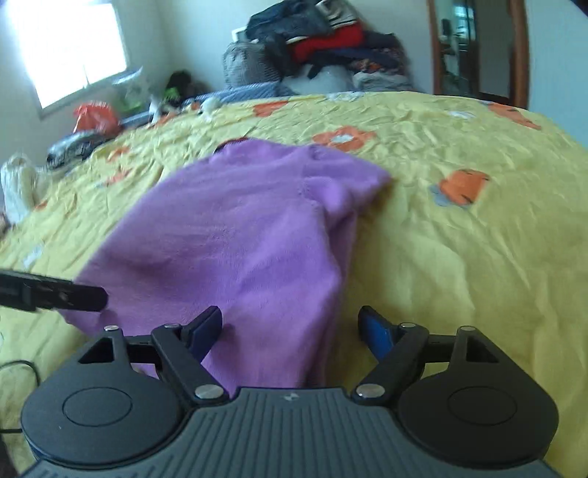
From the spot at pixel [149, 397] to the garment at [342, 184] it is 203mm.
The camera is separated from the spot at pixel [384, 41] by 1545mm.
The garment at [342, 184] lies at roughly 218mm from the camera.
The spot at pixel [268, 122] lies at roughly 524mm from the camera.
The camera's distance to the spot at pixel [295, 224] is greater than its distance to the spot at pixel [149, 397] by 129mm.
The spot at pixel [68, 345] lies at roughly 180mm from the camera.
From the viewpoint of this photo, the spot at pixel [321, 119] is 481mm away.
